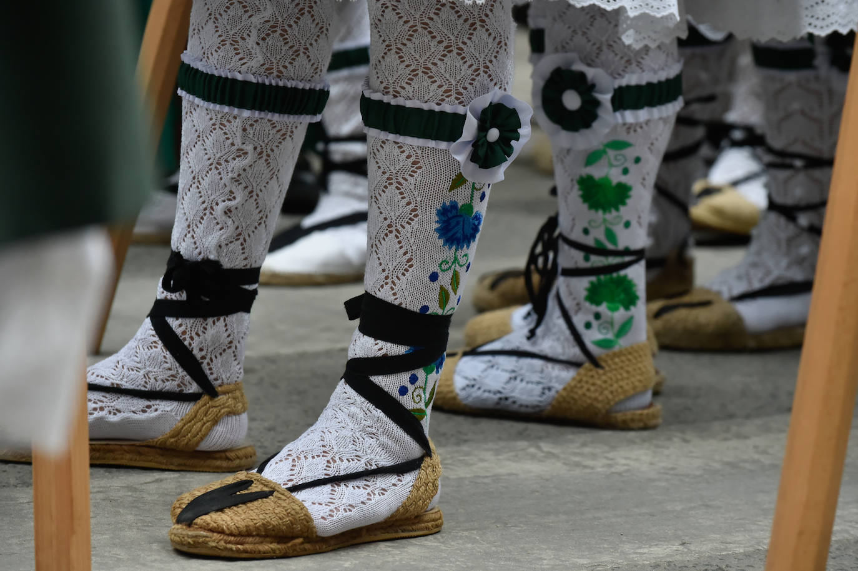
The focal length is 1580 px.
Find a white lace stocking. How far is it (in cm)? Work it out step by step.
Position in the image: (792, 134)
Opposite edges: (764, 287), (816, 70)
Size in the image = √((816 − 764)² + (287 − 70)²) = 223 px
True size ≈ 26.8 cm
Distance = focal length × true size ÷ size in the image = 1580 × 26.8 ÷ 223 = 189.9 cm
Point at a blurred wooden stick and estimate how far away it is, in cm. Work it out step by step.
Position in the image: (64, 500)
Opposite edges: (57, 570), (84, 373)
Size in the image = √((84 − 57)² + (570 − 373)²) = 199 px
True size ≈ 13.3 cm
Distance = focal length × true size ÷ size in the image = 1580 × 13.3 ÷ 199 = 105.6 cm
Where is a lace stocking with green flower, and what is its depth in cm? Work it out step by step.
Position in the image: (607, 220)
Opposite edges: (607, 142), (609, 348)
Size in the image = √((609 − 607)² + (348 − 142)²) = 206 px
True size ≈ 20.2 cm
Distance = focal length × true size ÷ size in the image = 1580 × 20.2 ÷ 206 = 154.9 cm
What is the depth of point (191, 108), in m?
1.363
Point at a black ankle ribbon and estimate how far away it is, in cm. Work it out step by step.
Position in the image: (363, 368)
Opposite edges: (358, 478), (406, 310)
Size in the image = √((406 − 358)² + (478 − 310)²) = 175 px
True size ≈ 14.1 cm
Distance = focal length × true size ÷ size in the image = 1580 × 14.1 ÷ 175 = 127.3 cm
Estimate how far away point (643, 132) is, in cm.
152.3
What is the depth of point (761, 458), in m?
1.535
